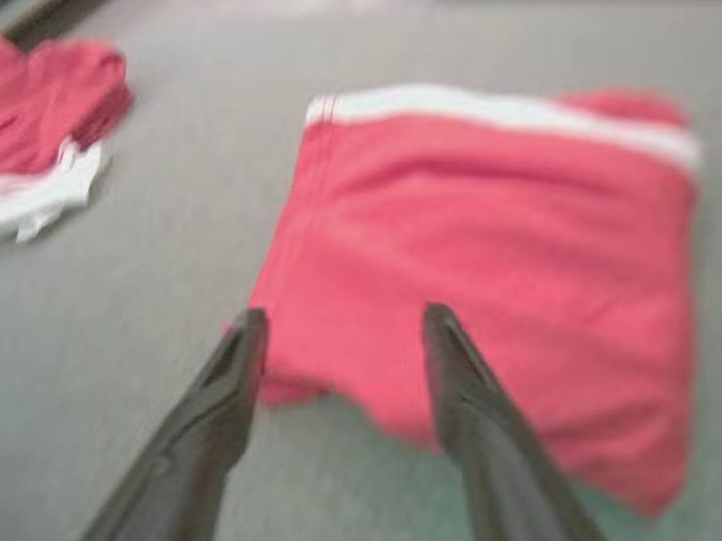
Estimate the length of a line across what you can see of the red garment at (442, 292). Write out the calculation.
Physical span ~ 15.9 cm
Endpoints: (258, 281), (691, 307)
Span in the image = sqrt((691 - 258)**2 + (307 - 281)**2) = 434 px
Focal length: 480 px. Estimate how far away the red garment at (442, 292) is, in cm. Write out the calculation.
Distance = focal length * physical span / span in the image = 480 * 15.9 / 434 = 17.6 cm
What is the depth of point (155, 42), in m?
0.513
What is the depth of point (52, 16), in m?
2.136
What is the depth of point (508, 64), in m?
0.286
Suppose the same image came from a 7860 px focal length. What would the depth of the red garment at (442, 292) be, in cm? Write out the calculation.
Distance = focal length * physical span / span in the image = 7860 * 15.9 / 434 = 288.0 cm
